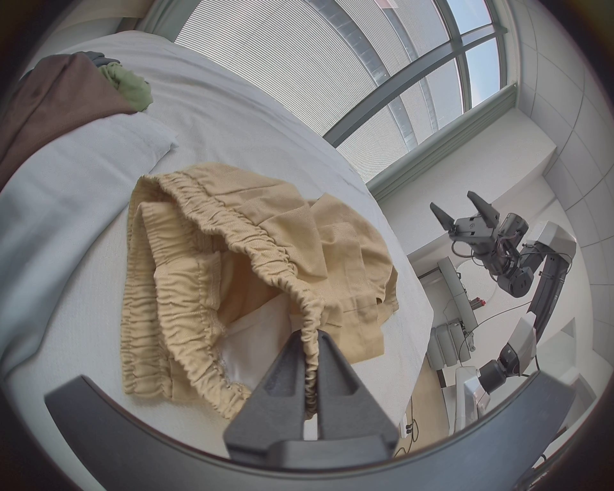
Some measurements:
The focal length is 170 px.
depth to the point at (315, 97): 38.5in
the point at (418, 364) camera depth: 13.5in
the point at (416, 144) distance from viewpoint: 56.5in
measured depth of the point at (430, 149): 54.2in
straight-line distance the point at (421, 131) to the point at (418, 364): 78.3in
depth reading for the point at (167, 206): 3.6in
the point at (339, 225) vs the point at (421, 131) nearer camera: the point at (339, 225)
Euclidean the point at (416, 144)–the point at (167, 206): 84.6in
